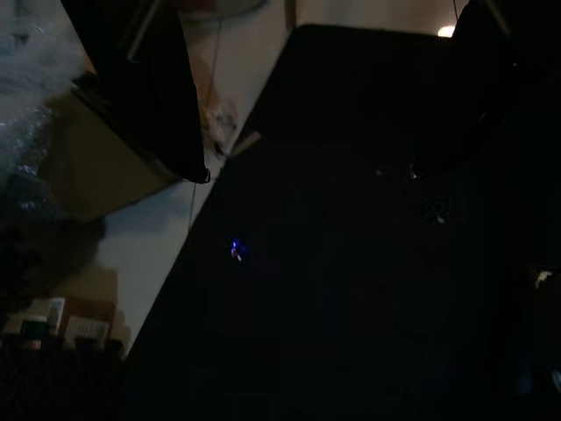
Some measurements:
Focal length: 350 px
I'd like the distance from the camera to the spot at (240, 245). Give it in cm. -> Around 69.4 centimetres.
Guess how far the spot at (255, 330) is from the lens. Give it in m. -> I'd say 0.617 metres.
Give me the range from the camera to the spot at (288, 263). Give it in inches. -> The camera is 25.5 inches from the spot at (288, 263).
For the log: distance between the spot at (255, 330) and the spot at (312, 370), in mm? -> ~121 millimetres
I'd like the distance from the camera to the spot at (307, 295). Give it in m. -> About 0.616 metres.
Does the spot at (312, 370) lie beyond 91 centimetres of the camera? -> no
